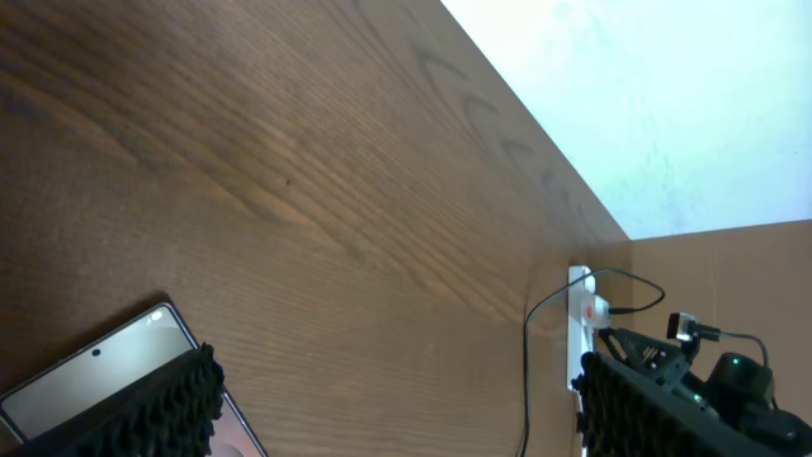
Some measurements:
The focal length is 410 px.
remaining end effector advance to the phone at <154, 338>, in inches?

4.1 inches

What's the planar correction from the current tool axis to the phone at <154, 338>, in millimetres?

left by 140 millimetres, then down by 81 millimetres

